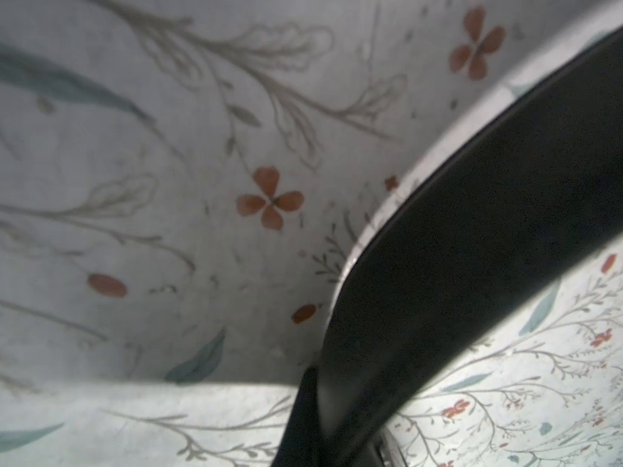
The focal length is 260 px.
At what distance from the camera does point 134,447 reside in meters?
0.092

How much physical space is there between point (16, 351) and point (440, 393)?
15.2 cm

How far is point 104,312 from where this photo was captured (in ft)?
0.216

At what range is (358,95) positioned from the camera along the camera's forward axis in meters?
0.054

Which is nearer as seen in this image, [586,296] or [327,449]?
[327,449]

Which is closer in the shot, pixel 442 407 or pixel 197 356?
pixel 197 356

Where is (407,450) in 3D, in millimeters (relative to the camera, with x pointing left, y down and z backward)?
(-54, 114, -145)

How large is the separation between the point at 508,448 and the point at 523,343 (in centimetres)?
12.6

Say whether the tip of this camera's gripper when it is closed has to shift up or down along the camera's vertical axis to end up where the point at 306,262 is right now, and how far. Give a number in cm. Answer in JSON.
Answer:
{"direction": "up", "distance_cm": 4.3}

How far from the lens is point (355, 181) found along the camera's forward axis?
6.3 centimetres

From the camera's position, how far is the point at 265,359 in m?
0.085

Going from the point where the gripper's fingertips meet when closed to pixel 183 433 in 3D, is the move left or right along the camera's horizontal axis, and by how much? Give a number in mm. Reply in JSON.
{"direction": "left", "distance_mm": 49}

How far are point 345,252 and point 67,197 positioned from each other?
6.1 centimetres

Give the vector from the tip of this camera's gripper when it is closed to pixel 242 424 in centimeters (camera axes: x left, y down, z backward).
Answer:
(3.0, 1.6, -0.4)

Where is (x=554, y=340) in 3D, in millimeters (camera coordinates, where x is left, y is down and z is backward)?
(-120, 49, -124)

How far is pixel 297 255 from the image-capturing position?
70mm

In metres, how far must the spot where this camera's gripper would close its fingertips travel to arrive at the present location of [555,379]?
0.151

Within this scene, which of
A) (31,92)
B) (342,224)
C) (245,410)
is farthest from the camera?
(245,410)

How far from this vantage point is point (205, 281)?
0.221ft

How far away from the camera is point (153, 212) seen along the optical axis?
0.057 m

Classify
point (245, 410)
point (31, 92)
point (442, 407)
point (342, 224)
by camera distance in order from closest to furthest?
point (31, 92) < point (342, 224) < point (245, 410) < point (442, 407)

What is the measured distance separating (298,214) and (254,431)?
0.087 metres

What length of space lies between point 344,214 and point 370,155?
15 mm

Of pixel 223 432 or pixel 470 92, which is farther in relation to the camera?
pixel 223 432

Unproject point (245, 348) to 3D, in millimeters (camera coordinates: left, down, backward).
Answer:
(20, 33, -81)

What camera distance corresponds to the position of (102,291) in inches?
2.49

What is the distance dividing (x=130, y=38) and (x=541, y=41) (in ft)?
0.271
